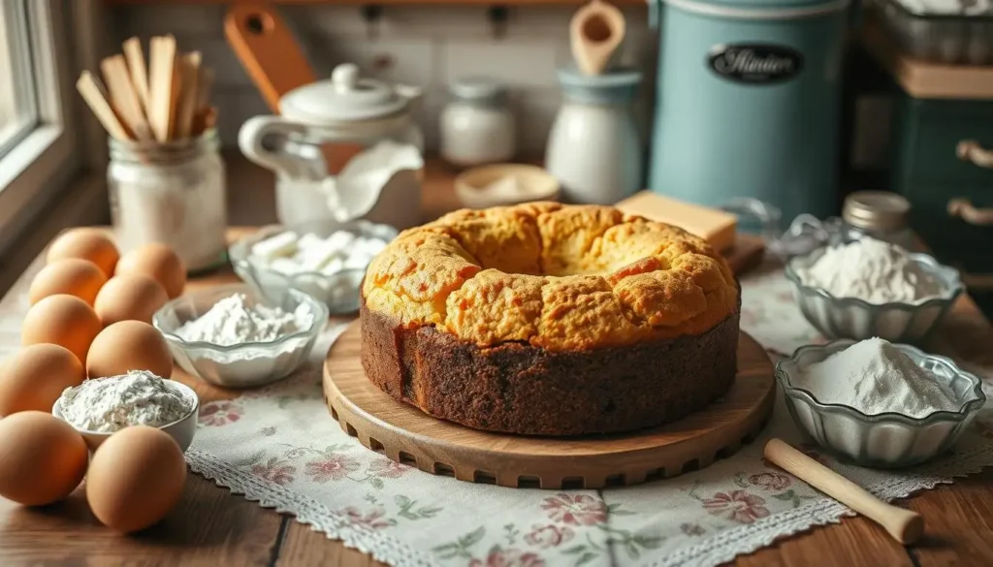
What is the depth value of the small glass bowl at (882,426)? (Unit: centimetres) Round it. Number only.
101
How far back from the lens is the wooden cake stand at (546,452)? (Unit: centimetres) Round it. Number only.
101
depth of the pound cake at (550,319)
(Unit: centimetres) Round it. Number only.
101
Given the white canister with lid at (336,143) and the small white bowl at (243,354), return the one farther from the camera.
white canister with lid
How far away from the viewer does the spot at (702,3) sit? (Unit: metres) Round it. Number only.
1.39
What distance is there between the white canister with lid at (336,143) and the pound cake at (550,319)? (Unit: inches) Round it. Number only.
15
